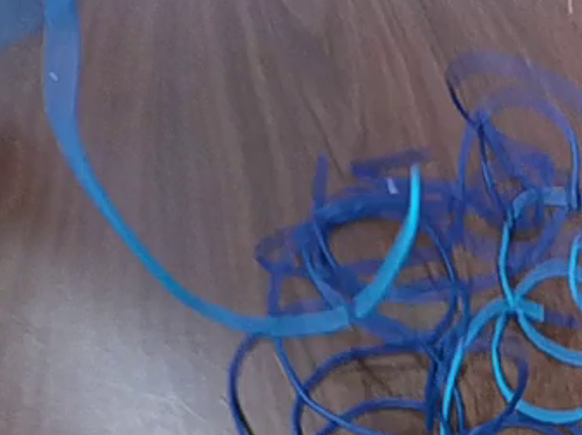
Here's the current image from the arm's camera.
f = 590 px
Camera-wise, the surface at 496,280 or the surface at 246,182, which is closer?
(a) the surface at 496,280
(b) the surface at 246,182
(a)
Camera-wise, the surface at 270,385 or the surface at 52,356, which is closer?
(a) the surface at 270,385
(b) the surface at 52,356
(a)
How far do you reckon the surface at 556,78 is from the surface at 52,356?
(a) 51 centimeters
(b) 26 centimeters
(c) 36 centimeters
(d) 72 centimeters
(b)
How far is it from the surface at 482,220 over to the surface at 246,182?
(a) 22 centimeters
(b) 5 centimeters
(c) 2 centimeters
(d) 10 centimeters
(d)
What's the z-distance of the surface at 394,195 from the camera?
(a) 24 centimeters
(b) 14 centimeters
(a)
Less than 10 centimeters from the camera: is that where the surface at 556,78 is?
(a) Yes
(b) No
(b)
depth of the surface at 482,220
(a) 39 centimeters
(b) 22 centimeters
(b)
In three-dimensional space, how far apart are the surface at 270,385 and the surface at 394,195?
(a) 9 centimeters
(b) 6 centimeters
(a)
